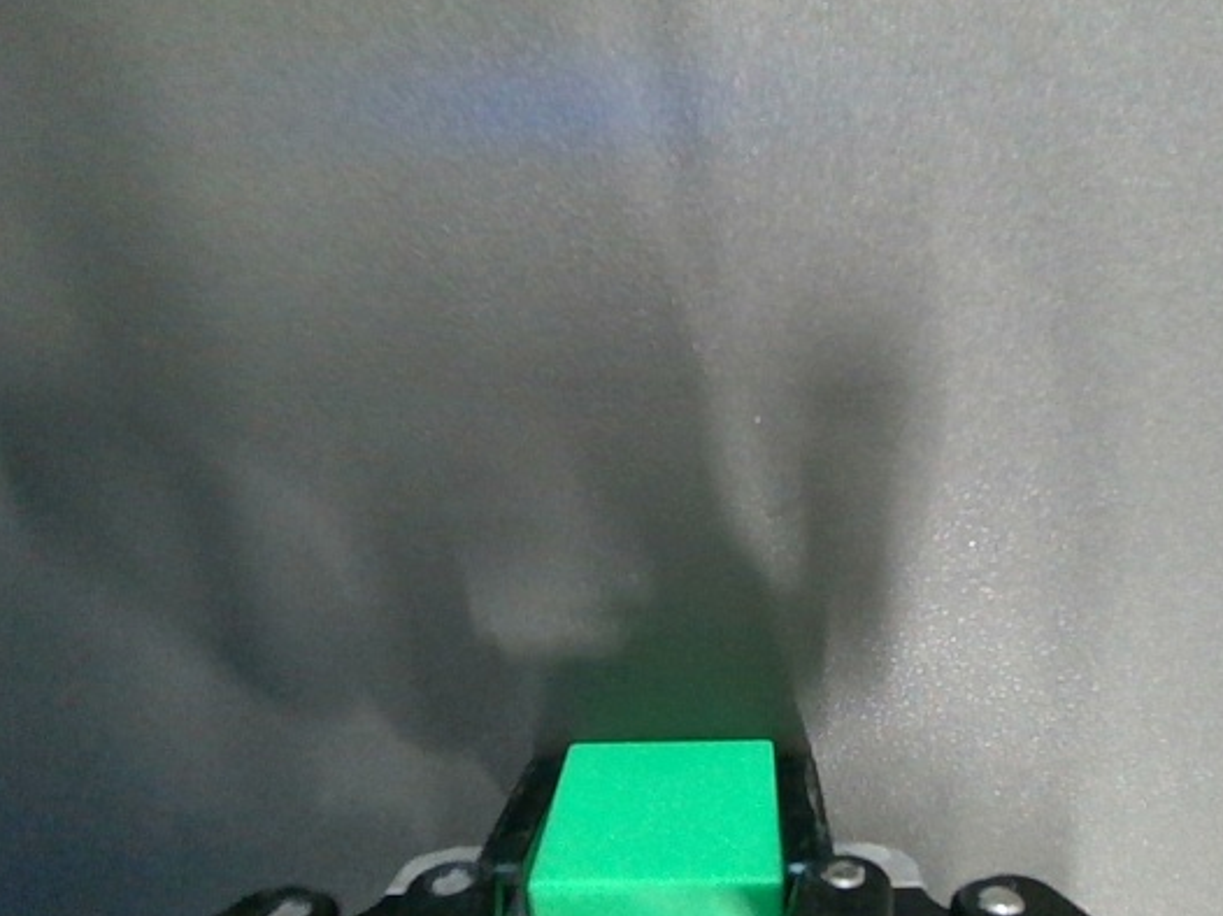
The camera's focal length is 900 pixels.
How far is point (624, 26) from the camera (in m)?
0.114
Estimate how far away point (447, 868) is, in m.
0.120
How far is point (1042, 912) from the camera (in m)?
0.107
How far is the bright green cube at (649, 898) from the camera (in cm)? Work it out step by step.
True size ~ 3.3 cm
Endpoints: (531, 898), (782, 898)
Size in pixels = 782 - 531 = 251 px
Depth = focal length * true size / size in pixels = 900 * 3.3 / 251 = 11.8 cm
